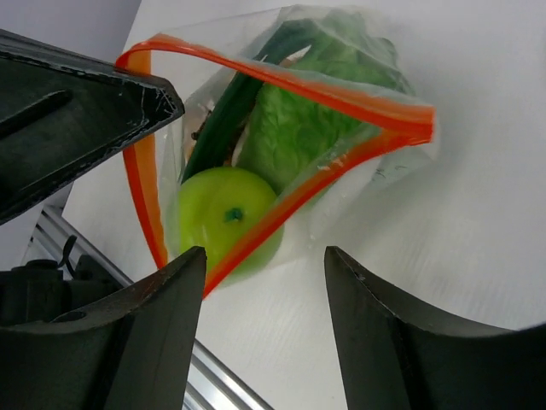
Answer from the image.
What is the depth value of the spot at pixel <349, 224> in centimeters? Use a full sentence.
The spot at pixel <349, 224> appears at a camera distance of 30.0 cm.

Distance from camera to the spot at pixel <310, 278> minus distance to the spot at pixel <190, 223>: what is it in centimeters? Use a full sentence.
Depth-wise, the spot at pixel <310, 278> exceeds the spot at pixel <190, 223> by 11.4 cm.

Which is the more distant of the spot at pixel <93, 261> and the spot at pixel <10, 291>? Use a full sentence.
Comparing how far the spot at pixel <93, 261> and the spot at pixel <10, 291> are from the camera, the farther is the spot at pixel <93, 261>.

